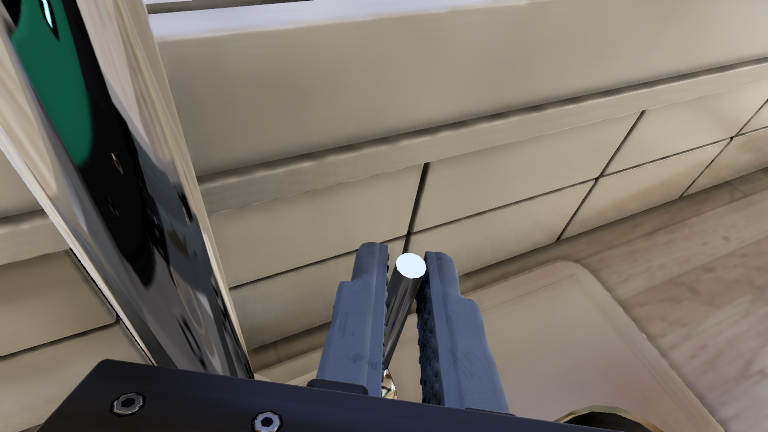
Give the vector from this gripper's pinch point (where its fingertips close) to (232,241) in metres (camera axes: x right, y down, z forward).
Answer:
(-0.074, -0.009, 0.032)

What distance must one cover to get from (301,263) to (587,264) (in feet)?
0.79

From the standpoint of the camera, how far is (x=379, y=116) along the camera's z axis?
0.546 ft

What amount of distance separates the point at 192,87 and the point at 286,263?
115 mm

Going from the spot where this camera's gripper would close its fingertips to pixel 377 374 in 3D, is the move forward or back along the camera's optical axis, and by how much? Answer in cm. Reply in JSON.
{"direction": "back", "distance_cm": 6.5}

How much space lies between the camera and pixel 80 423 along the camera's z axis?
62mm

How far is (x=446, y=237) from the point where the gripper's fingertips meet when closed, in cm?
11.8

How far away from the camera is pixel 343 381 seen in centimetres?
9.4

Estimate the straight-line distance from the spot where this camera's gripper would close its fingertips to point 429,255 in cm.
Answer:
1.3

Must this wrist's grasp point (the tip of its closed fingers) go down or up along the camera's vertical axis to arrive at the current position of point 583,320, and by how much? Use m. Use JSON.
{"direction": "down", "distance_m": 0.055}

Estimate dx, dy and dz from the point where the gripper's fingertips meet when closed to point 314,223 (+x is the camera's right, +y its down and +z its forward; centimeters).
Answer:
(-4.0, -1.7, 4.7)

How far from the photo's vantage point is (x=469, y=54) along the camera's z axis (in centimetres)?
16.3

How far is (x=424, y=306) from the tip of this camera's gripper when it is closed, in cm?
2.8

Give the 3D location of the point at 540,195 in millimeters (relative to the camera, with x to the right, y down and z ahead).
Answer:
(103, -14, 293)

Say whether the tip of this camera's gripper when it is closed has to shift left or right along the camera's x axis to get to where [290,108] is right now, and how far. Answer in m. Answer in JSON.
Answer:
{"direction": "left", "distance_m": 0.038}

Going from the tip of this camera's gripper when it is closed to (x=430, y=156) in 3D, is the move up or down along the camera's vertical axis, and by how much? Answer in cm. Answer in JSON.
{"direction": "up", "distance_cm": 4.6}

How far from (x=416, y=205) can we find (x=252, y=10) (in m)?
0.14

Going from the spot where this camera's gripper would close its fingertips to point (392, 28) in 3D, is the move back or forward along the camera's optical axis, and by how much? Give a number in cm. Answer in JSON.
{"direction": "back", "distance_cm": 2.3}

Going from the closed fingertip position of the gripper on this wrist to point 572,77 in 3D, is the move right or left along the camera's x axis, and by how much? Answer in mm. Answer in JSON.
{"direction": "right", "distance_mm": 78}

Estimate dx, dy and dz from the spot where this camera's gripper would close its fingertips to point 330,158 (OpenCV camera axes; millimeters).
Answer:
(-27, -42, 2)
